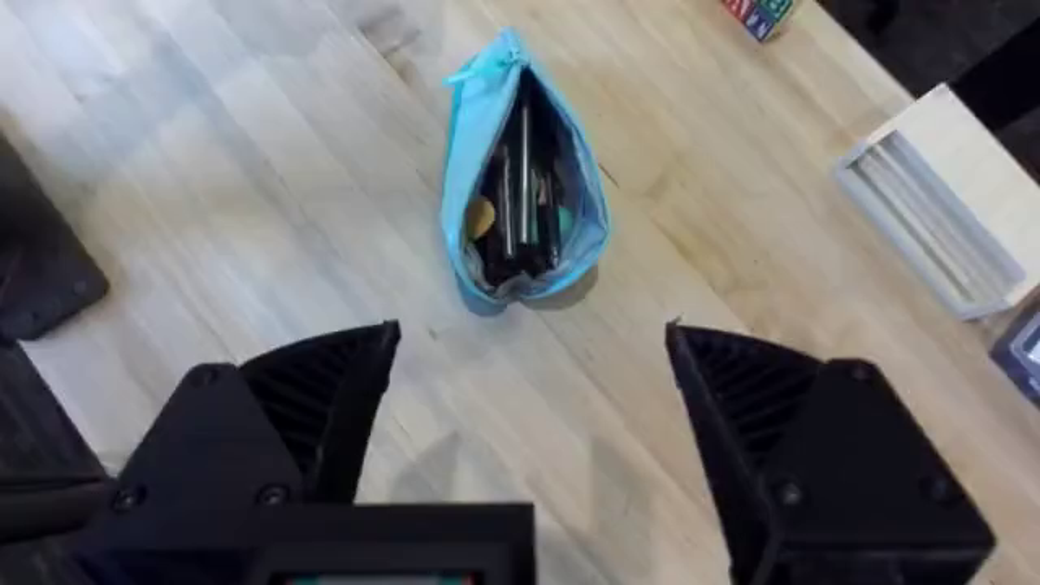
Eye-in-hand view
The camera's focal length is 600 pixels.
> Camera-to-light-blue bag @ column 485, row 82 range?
around 46.7 cm
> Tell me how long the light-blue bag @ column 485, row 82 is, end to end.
around 20.4 cm
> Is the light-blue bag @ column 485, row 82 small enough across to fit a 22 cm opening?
yes
